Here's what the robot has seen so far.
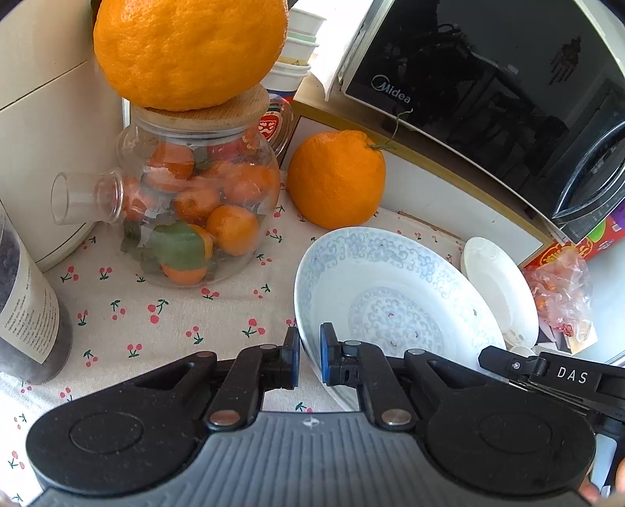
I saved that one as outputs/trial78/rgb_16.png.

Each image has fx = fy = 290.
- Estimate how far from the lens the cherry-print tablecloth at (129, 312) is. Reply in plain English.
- The camera is separated from the cherry-print tablecloth at (129, 312) by 6.9 inches.
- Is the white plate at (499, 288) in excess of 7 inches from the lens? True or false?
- true
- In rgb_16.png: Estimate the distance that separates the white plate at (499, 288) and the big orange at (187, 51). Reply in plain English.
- Straight-line distance, the white plate at (499, 288) to the big orange at (187, 51): 18.1 inches.
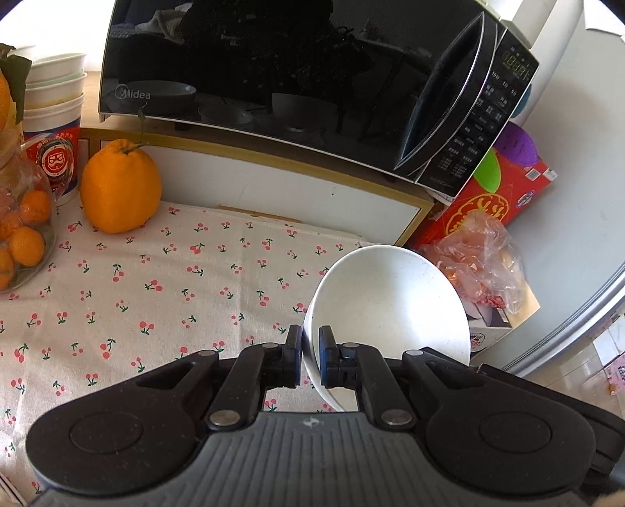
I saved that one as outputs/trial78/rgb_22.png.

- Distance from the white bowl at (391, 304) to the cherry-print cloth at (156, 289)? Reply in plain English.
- From the cherry-print cloth at (156, 289) to the white bowl at (391, 304) it is 8.3 inches.
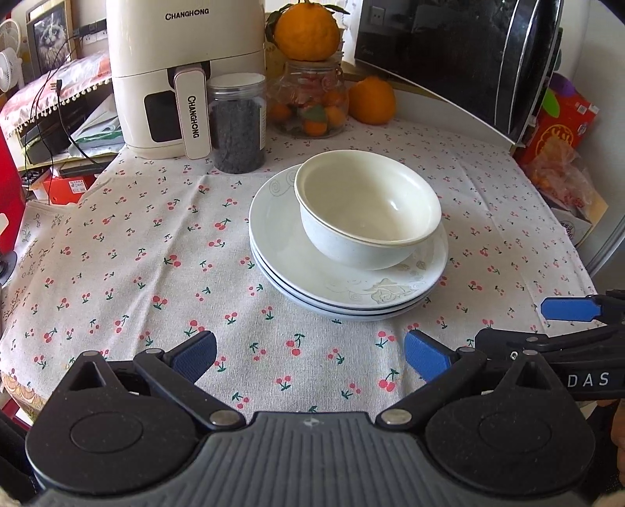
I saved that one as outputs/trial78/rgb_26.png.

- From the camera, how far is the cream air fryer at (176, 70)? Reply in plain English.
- The camera is separated from the cream air fryer at (176, 70) by 10.2 inches.
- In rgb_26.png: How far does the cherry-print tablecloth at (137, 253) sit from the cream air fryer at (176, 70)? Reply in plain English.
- The segment joining the cream air fryer at (176, 70) and the cherry-print tablecloth at (137, 253) has a length of 8.6 inches.
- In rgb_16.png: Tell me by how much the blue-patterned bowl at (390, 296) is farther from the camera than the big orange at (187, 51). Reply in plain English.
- The blue-patterned bowl at (390, 296) is farther from the camera than the big orange at (187, 51) by 5.5 inches.
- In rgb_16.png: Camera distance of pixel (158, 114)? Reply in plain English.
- The distance between the camera and pixel (158, 114) comes out to 4.5 inches.
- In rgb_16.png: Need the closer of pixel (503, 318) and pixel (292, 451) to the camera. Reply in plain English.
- Of pixel (503, 318) and pixel (292, 451), nearest the camera position is pixel (292, 451).
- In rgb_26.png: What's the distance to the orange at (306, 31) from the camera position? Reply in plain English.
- Along the camera's viewing axis, the orange at (306, 31) is 11.7 inches out.
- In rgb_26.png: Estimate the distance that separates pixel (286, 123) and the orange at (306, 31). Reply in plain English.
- The distance from pixel (286, 123) to the orange at (306, 31) is 6.3 inches.
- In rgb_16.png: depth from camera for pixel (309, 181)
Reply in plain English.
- The range from the camera to pixel (309, 181) is 10.1 inches.
